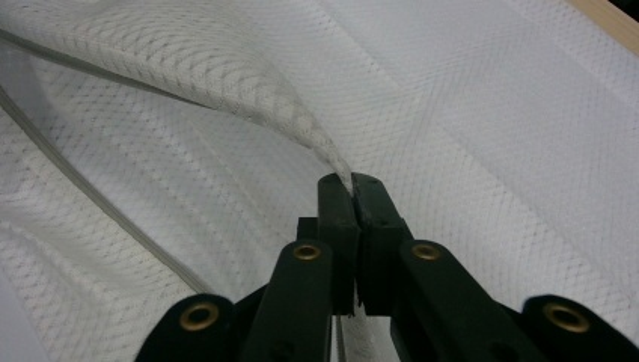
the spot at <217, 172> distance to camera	20.4 centimeters.
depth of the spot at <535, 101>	26.4 centimeters.
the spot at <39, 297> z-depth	16.9 centimeters.
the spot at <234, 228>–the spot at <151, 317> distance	6.3 centimeters.
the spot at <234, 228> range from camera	19.5 centimeters.
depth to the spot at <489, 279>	20.7 centimeters.
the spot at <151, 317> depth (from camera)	17.3 centimeters.
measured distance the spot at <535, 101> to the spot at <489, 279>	15.5 centimeters.
